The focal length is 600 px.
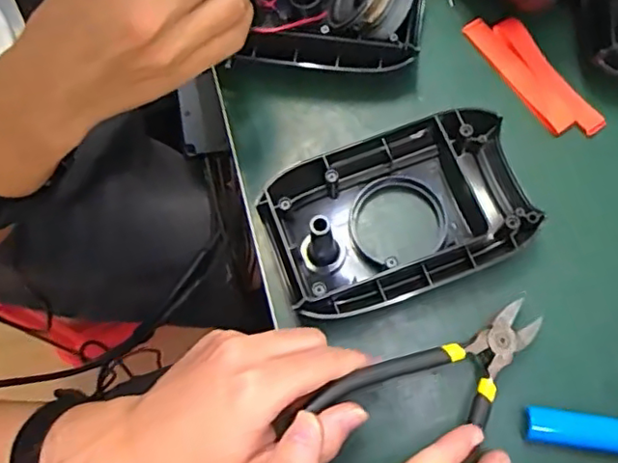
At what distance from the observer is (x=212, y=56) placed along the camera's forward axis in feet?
1.071

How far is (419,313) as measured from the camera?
367mm

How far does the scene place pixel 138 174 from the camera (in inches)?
24.50

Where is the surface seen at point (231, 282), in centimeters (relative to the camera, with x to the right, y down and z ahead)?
(-7.2, 4.7, 55.8)

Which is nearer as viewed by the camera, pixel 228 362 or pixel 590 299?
pixel 228 362

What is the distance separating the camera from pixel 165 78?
0.319m

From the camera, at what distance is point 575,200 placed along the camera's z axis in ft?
1.255

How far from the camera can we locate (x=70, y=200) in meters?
0.560

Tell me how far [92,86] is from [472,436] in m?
0.269

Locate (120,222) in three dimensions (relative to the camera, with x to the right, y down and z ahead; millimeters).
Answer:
(-182, -9, 578)

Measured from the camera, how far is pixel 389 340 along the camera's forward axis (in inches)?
14.31

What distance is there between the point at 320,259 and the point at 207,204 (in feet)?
0.836

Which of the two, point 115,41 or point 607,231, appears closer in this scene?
point 115,41

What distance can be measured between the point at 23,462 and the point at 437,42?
1.220ft

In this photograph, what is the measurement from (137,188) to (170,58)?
1.063 feet

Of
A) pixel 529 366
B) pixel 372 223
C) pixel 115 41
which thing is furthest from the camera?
pixel 372 223

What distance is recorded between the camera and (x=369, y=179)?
38.4cm

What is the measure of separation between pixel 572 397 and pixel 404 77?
230 millimetres

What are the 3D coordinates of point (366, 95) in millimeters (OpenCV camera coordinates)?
(40, -94, 415)

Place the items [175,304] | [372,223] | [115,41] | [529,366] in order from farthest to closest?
[175,304]
[372,223]
[529,366]
[115,41]

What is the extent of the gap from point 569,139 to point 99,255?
412 mm

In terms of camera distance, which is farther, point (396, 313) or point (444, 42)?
point (444, 42)

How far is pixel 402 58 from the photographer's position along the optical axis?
388mm
